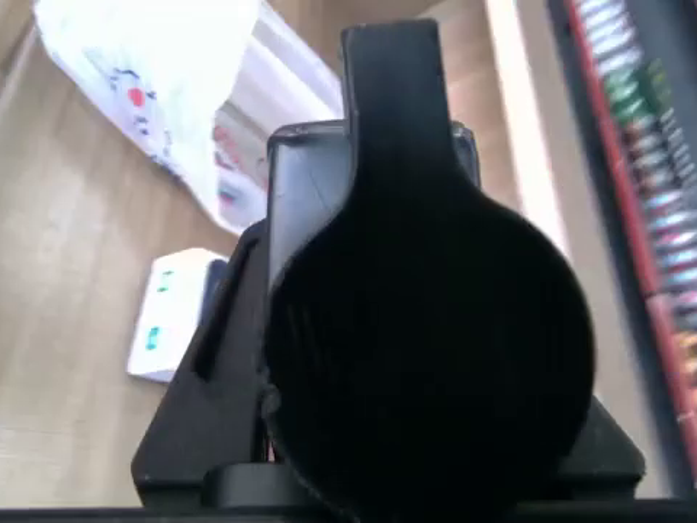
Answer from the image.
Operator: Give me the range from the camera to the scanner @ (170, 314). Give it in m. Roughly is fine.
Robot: Maybe 0.33 m.
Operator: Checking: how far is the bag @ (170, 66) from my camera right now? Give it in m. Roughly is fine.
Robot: Around 0.33 m.
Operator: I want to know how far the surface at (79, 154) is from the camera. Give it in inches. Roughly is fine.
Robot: The camera is 13 in from the surface at (79, 154).
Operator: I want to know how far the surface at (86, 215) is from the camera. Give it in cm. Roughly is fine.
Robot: I'd estimate 34 cm.
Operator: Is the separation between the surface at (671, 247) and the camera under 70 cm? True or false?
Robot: true
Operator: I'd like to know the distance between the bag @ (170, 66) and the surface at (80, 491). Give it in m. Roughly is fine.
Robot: Somewhere around 0.30 m.
